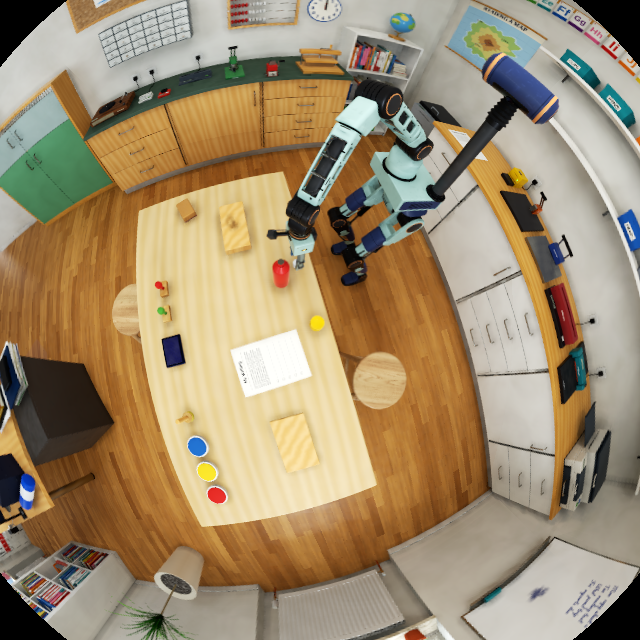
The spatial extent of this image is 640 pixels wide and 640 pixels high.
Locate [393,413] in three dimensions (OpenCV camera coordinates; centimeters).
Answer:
(51.8, 65.9, 159.6)

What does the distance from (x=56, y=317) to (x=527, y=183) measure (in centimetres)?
412.4

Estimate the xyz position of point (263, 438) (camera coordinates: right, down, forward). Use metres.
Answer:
(-0.194, 0.407, 0.762)

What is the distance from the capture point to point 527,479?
1.076 meters

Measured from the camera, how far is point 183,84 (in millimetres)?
1003

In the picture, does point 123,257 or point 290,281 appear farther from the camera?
point 123,257

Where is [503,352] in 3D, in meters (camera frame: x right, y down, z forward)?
(1.236, 0.219, 1.326)

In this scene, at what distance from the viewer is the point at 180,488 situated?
1264mm

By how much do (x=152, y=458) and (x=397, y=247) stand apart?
2.492 meters

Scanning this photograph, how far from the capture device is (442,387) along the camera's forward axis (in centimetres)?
168.7

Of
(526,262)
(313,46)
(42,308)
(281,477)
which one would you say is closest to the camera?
(281,477)

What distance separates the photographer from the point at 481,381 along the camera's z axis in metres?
1.579

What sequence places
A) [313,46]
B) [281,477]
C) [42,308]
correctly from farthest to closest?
[42,308] > [313,46] > [281,477]

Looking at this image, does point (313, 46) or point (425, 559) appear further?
point (313, 46)

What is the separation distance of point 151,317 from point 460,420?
2.146m

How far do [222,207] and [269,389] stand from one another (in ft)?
2.407

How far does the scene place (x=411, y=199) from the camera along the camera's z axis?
0.788 metres

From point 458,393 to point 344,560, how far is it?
166.9 cm

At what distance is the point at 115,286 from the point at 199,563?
2274mm

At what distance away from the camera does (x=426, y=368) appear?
1.698m

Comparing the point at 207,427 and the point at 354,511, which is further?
the point at 354,511

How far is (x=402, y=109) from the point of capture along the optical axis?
1.413 feet

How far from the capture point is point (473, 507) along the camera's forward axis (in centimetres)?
144.2
